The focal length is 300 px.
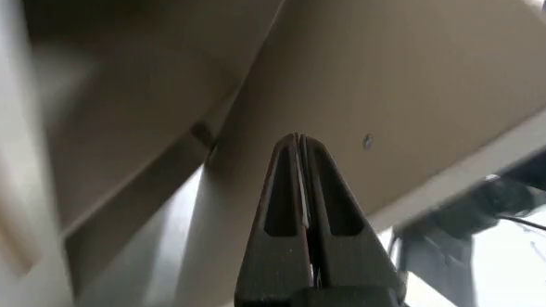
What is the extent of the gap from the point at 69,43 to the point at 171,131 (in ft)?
0.631

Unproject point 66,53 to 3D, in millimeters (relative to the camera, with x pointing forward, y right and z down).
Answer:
(413, -283, -137)

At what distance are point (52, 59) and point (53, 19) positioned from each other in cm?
8.5

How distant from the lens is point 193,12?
488mm

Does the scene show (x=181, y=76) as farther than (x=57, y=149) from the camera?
Yes

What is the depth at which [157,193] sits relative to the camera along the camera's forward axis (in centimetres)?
64.0

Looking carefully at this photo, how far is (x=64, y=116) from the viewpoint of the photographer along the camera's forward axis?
1.181 ft

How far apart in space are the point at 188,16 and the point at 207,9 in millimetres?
40

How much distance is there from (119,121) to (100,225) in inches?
10.75

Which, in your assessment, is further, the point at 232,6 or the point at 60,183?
the point at 232,6

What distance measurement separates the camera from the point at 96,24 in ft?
1.530

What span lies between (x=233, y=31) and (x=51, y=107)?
0.274 m

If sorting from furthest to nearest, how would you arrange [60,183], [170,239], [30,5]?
1. [170,239]
2. [30,5]
3. [60,183]

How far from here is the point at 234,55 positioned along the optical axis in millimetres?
516

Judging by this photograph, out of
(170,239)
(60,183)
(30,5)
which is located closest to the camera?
(60,183)

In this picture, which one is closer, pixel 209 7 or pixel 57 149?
pixel 57 149

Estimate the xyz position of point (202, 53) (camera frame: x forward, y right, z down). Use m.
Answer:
(0.530, -0.123, -0.175)

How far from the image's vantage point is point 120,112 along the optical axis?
1.304 feet

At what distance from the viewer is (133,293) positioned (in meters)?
0.606

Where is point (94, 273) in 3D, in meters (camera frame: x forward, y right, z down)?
(0.518, -0.312, 0.209)

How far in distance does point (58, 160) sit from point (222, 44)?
0.991ft

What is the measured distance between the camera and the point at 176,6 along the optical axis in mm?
497

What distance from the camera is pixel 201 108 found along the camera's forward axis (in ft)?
1.542
